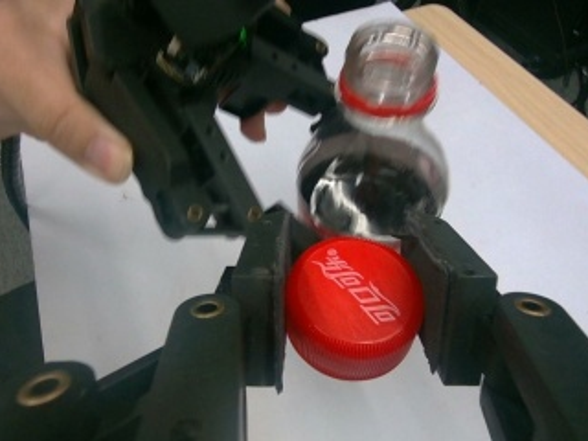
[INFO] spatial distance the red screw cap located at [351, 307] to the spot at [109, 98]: 112 mm
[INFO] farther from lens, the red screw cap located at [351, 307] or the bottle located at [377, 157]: The bottle
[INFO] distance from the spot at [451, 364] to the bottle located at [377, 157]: 81 mm
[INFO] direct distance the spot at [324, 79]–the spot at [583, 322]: 271 mm
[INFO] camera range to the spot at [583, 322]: 290 mm
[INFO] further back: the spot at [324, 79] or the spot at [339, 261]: The spot at [324, 79]
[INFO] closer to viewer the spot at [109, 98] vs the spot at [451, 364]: The spot at [451, 364]
